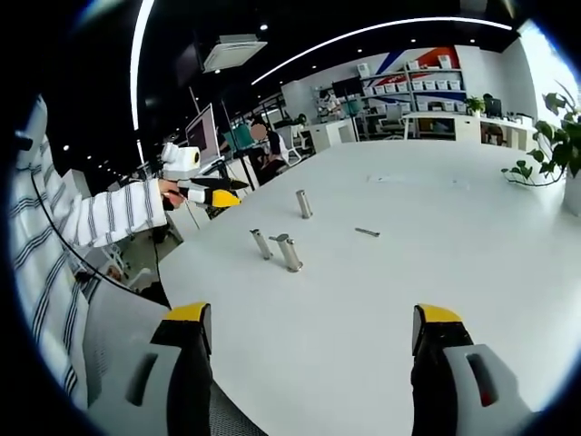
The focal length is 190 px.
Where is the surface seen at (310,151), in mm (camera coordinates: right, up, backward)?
(140, 1462, -3782)

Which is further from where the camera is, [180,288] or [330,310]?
[180,288]

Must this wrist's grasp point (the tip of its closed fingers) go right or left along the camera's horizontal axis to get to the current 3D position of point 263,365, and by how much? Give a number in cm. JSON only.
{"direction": "left", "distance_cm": 5.1}

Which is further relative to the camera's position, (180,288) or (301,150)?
(301,150)

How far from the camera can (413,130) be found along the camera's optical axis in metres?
3.936

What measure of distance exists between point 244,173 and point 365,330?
2176 millimetres

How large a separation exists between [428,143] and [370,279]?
872mm

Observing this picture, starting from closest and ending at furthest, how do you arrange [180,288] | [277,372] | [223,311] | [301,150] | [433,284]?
[277,372]
[433,284]
[223,311]
[180,288]
[301,150]

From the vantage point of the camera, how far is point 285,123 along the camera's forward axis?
5191 millimetres

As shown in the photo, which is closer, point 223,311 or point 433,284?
point 433,284

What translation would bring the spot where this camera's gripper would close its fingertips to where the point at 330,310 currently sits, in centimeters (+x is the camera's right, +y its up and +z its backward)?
(3.1, -5.1, -10.1)

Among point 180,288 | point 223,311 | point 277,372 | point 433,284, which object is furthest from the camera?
point 180,288

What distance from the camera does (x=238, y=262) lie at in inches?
14.77

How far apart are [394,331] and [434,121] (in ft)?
17.058

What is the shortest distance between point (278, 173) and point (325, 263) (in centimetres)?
242.9

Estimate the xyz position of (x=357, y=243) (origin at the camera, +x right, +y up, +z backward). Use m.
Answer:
(0.093, -0.038, -0.321)

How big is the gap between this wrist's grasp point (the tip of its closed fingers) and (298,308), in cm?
13.1

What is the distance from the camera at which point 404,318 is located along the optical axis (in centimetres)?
18.1

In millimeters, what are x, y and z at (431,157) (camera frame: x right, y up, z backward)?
(478, 240, -570)

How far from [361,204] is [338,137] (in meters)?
3.535

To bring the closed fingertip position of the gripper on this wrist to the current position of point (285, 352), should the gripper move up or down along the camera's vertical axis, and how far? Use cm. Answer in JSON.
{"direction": "down", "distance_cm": 9.3}

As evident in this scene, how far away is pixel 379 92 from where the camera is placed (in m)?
4.066

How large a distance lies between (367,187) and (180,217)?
2.018m

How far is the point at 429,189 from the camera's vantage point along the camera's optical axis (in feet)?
1.294

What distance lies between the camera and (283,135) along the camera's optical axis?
2.656 metres

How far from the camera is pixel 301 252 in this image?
0.345 metres

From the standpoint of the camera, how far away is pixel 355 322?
0.200 metres
